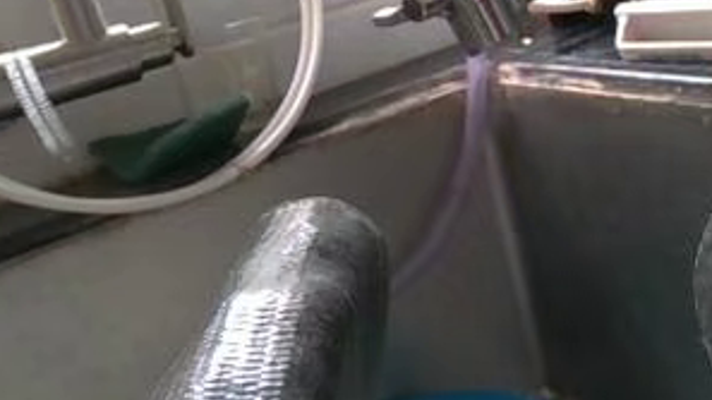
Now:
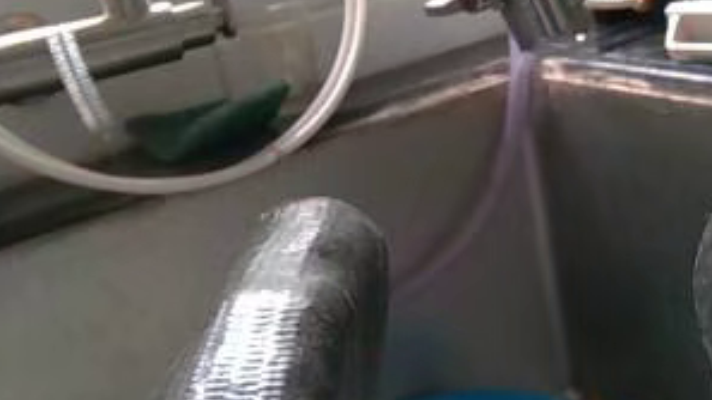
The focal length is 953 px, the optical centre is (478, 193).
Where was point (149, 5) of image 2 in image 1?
[106, 29]
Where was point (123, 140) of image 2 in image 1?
[85, 162]
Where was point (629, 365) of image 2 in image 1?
[598, 361]
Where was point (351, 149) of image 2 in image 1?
[314, 161]
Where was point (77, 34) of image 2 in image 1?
[35, 60]
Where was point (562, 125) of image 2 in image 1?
[521, 128]
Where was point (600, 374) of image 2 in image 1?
[572, 372]
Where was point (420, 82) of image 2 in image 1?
[380, 93]
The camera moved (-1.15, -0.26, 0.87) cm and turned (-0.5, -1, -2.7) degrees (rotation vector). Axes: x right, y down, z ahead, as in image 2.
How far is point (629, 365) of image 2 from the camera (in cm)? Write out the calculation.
Match in image 1: (598, 361)
Lens distortion: small
Without the rotation = (598, 361) rotated by (0.5, 1, 2.7) degrees = (607, 359)
Parallax in x = 607 − 629 = -22 px
Pixels from centre = 607 − 478 = 129 px
Depth = (focal length × move right − pixels from centre × move ahead) / parallax = (953 × (-1.15) − 129 × 0.87) / (-22) = (-1095.95 − 112.23) / (-22) = -1208.18 / (-22) = 54.9 cm
